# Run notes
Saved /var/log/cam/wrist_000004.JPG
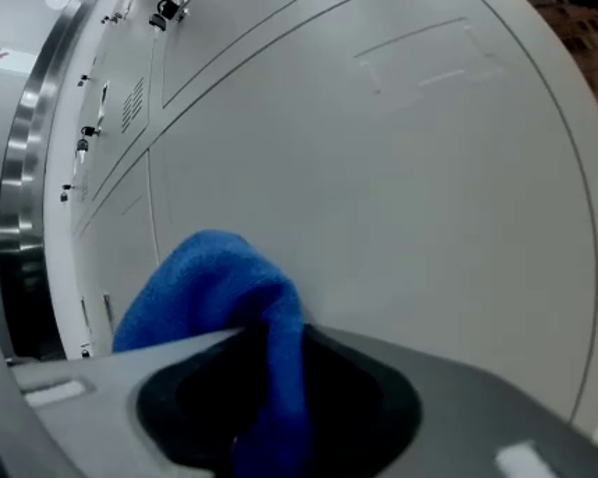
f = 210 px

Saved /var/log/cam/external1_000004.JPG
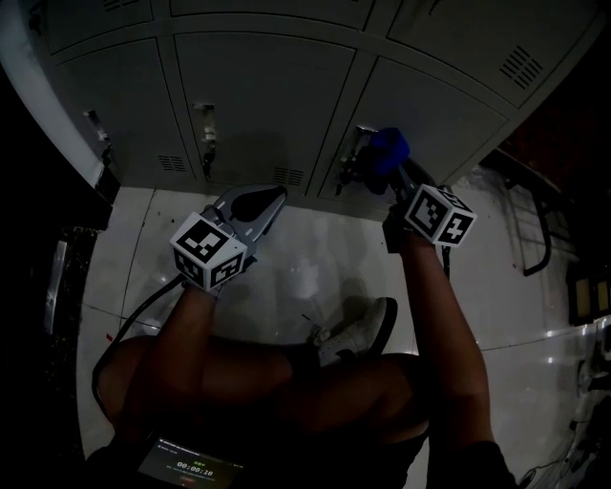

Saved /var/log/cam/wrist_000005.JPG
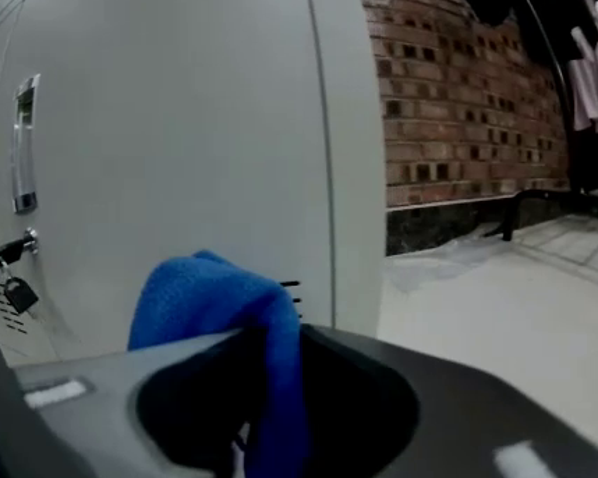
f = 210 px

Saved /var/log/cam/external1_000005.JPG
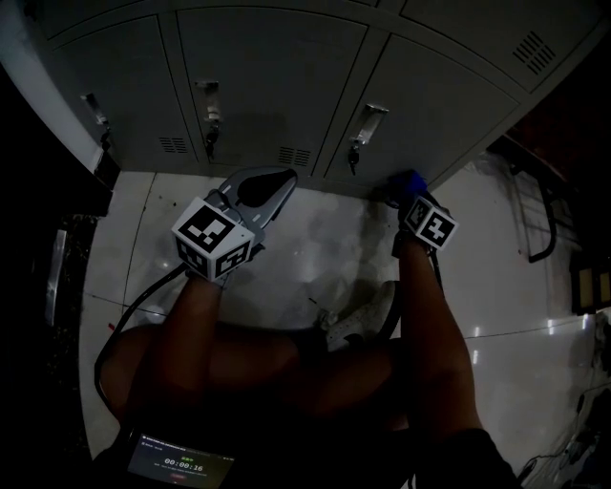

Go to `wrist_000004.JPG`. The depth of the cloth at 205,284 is 9.7 cm.
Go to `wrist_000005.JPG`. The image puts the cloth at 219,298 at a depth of 9.4 cm.
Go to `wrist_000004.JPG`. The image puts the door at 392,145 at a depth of 9.0 cm.
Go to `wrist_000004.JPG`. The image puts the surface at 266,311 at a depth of 10.4 cm.
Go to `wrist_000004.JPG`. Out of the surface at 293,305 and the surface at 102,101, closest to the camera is the surface at 293,305.
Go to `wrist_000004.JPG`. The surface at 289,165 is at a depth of 11.4 cm.
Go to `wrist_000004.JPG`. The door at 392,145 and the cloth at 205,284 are 11.2 cm apart.
